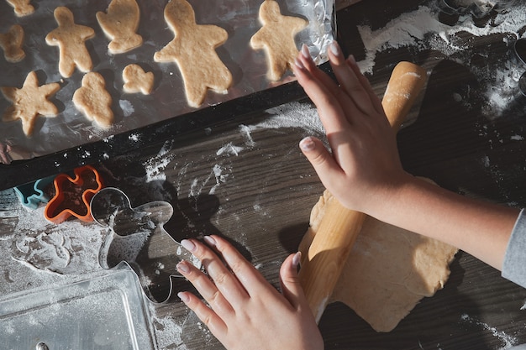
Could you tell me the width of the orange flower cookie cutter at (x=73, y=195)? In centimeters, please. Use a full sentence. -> The orange flower cookie cutter at (x=73, y=195) has a width of 6.0 centimetres.
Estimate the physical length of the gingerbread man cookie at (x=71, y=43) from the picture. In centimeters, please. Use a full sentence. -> A ruler laid along the gingerbread man cookie at (x=71, y=43) would read about 7.6 centimetres.
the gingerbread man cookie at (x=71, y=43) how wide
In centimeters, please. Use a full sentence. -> The gingerbread man cookie at (x=71, y=43) has a width of 5.2 centimetres.
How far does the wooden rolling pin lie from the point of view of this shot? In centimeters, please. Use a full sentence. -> The wooden rolling pin lies at roughly 85.7 centimetres from the camera.
